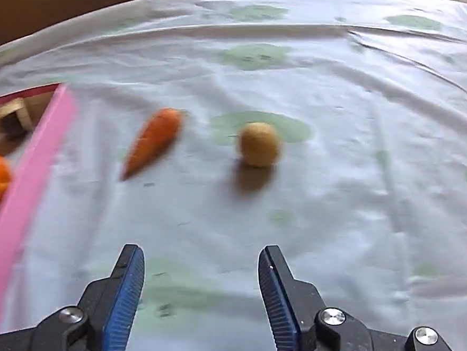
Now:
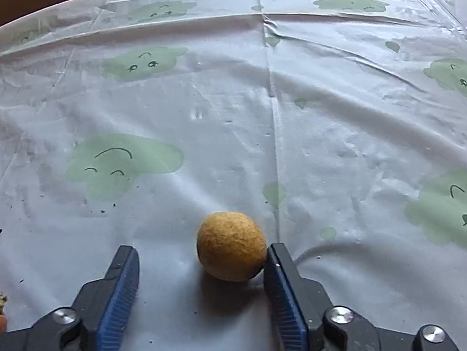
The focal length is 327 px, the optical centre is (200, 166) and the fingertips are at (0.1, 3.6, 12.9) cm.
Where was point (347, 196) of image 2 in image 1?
[430, 163]
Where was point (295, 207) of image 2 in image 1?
[397, 168]
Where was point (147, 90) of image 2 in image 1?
[268, 78]
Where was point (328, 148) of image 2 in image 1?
[412, 131]
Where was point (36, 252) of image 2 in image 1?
[197, 199]
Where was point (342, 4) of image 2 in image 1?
[407, 21]
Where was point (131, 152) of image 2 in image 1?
[272, 125]
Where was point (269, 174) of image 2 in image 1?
[375, 145]
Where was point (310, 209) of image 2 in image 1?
[407, 170]
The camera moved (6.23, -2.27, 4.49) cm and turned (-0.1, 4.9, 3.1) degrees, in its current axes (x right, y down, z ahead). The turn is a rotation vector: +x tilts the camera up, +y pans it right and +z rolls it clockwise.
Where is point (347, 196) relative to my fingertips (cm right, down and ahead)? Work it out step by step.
Same point in image 1: (430, 163)
Lens distortion: too large to triangulate
Depth: about 13.2 cm
Right of the camera: about 6.5 cm
Down from the camera: about 1.3 cm
From the fingertips = (right, down, depth) - fingertips = (6.5, 1.3, 13.2) - (0.1, 3.6, 12.9) = (6.4, -2.3, 0.3) cm
Is that point where the fingertips would close? no
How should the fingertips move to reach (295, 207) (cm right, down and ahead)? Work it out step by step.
Same point in image 1: (397, 168)
Lens distortion: too large to triangulate
Depth: about 13.3 cm
Right of the camera = (x - centre x) * depth / focal length = (295 - 200) * 13.3 / 327 = 3.9 cm
Down from the camera = (y - centre y) * depth / focal length = (207 - 166) * 13.3 / 327 = 1.7 cm
From the fingertips = (right, down, depth) - fingertips = (3.9, 1.7, 13.3) - (0.1, 3.6, 12.9) = (3.8, -1.9, 0.4) cm
Is that point where the fingertips would close? maybe
